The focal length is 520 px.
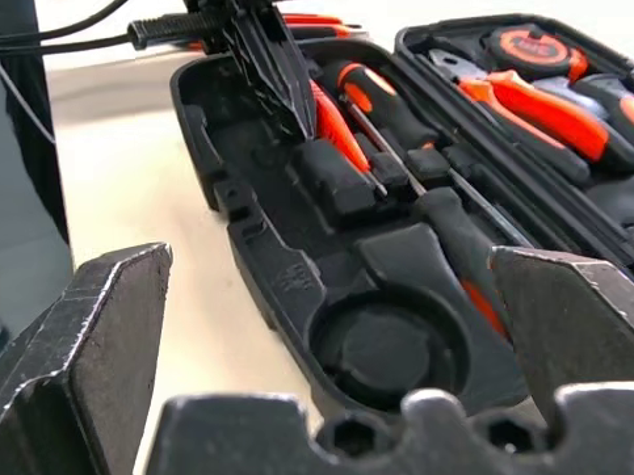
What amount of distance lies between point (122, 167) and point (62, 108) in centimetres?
7.3

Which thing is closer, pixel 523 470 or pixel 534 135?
pixel 523 470

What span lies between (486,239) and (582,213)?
0.044m

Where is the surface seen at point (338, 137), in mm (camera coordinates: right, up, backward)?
(10, 51, -266)

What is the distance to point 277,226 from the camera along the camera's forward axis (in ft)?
0.764

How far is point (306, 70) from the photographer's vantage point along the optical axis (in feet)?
0.907

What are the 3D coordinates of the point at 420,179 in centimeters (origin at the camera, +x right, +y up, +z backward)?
(4.9, 2.8, -24.9)

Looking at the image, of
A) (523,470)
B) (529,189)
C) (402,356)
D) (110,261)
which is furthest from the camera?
(529,189)

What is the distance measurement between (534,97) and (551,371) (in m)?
0.243

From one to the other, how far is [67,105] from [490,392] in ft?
0.909

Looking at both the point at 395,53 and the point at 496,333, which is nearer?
the point at 496,333

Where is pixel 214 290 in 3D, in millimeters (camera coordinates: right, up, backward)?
(-43, -22, -215)

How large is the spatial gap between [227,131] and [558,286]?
0.730ft

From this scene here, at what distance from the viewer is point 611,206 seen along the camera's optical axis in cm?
23.7

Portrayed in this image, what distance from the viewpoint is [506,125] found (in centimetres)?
26.9

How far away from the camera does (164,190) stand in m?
0.258

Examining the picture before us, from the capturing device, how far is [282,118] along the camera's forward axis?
10.89 inches

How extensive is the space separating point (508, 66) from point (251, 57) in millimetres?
163

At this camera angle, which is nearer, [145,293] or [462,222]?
[145,293]

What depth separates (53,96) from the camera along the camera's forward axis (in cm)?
31.1

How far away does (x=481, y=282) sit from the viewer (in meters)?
0.204

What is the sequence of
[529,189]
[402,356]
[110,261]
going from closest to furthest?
[110,261] < [402,356] < [529,189]

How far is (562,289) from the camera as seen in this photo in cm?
7.9
